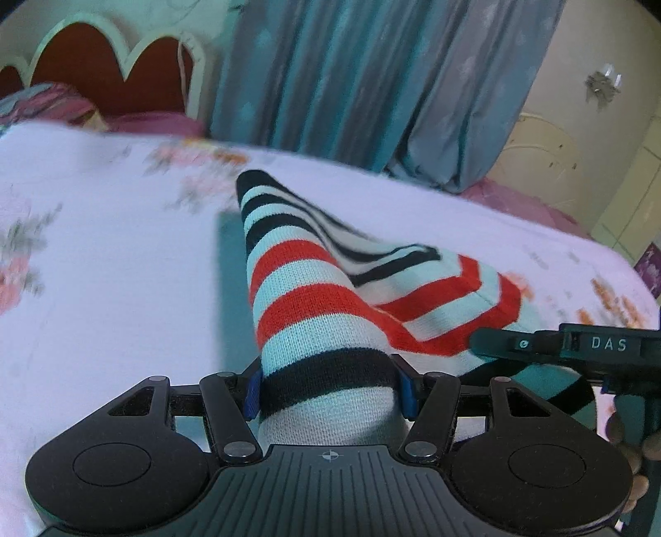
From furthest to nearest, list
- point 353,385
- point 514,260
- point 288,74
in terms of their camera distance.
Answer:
point 288,74 → point 514,260 → point 353,385

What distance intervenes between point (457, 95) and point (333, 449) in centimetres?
157.8

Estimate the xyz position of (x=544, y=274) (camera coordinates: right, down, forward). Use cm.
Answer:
(42.7, -2.1, 50.8)

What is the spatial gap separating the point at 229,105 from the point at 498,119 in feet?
4.393

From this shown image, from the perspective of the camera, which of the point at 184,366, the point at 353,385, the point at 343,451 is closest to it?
the point at 343,451

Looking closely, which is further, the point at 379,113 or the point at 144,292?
the point at 379,113

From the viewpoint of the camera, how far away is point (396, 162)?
4.688 feet

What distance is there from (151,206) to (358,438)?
36.0cm

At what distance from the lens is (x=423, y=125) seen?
1.294 metres

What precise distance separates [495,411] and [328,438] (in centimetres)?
6.1

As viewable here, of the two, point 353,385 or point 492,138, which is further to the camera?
point 492,138

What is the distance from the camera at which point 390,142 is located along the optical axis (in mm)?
1362

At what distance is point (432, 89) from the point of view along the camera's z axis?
45.82 inches

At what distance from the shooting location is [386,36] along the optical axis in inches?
39.05

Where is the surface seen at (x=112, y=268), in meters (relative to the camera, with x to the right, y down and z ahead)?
(-0.222, -0.016, 0.258)

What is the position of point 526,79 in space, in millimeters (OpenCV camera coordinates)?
(1039, -1086, 1116)

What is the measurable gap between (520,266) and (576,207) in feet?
7.328

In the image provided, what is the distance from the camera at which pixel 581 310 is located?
0.469 meters

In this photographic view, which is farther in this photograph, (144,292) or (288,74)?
(288,74)

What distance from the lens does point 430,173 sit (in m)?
1.420

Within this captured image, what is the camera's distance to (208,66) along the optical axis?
0.984 m

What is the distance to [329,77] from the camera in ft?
3.627

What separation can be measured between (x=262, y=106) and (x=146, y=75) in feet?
1.868
